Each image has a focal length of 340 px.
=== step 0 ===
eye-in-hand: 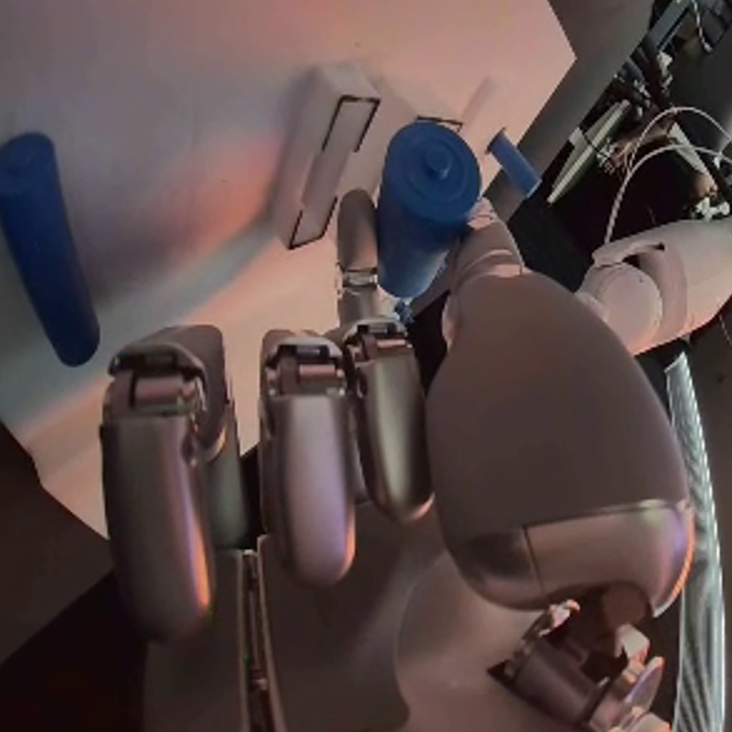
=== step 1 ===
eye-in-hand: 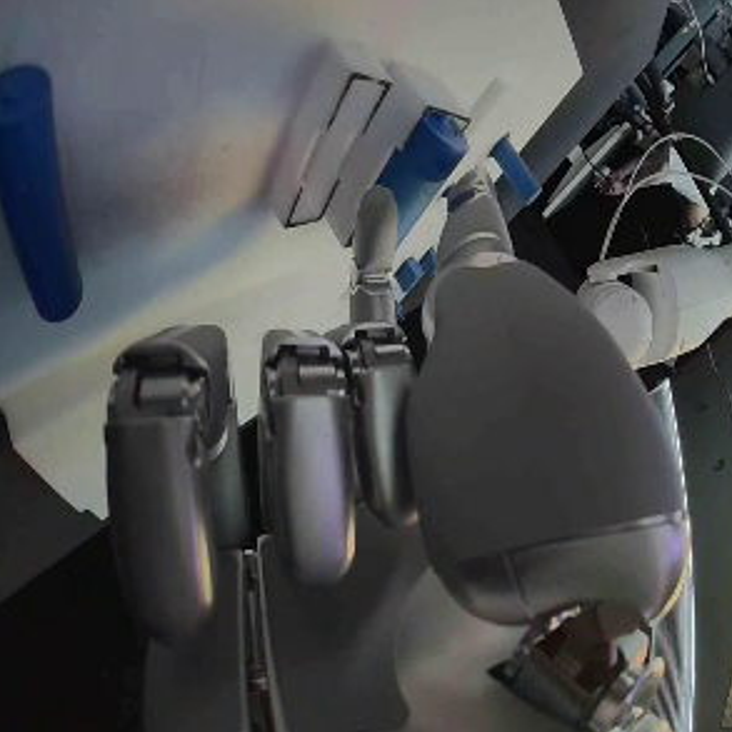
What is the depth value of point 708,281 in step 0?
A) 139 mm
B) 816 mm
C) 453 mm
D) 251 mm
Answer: D
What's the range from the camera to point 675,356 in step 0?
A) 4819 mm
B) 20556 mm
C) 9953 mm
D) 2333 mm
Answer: D
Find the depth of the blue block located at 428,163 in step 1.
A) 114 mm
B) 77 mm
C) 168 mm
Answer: A
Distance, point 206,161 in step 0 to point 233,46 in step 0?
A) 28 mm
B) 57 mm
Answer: A
